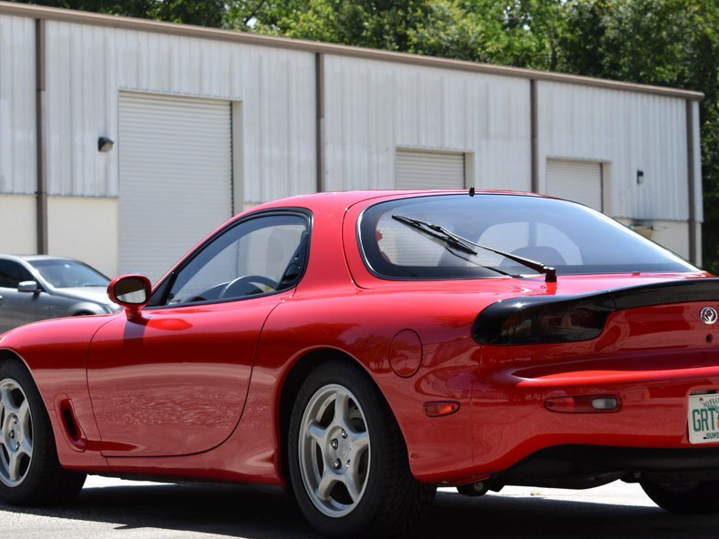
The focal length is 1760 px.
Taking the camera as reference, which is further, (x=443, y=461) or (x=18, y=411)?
(x=18, y=411)

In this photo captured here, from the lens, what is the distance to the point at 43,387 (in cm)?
840

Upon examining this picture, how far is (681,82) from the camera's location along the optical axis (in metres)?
61.2

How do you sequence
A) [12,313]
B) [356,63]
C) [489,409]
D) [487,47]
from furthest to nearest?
[487,47] → [356,63] → [12,313] → [489,409]

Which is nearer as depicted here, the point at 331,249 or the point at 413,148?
the point at 331,249

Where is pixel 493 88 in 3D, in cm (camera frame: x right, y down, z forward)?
(335, -453, 4392)

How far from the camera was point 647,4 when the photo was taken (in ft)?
199

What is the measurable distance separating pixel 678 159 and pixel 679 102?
179cm

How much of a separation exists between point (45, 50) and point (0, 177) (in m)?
2.73

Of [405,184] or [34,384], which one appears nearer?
[34,384]

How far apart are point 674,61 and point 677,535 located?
2198 inches

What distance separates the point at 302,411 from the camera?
6924 mm

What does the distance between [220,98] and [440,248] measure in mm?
31104

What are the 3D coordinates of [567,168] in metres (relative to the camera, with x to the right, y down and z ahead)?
(5.49, -2.66, 46.33)

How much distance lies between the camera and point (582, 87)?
46.6 m

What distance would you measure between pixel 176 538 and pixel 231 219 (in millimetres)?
1650

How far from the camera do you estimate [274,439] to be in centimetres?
708

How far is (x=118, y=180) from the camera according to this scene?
35545mm

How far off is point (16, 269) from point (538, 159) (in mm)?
21624

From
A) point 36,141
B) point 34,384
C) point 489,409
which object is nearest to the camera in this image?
point 489,409

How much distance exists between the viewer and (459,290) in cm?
662

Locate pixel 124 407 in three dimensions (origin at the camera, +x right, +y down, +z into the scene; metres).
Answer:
(-1.06, 0.62, 7.94)

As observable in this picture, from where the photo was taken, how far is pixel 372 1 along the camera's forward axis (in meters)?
69.3
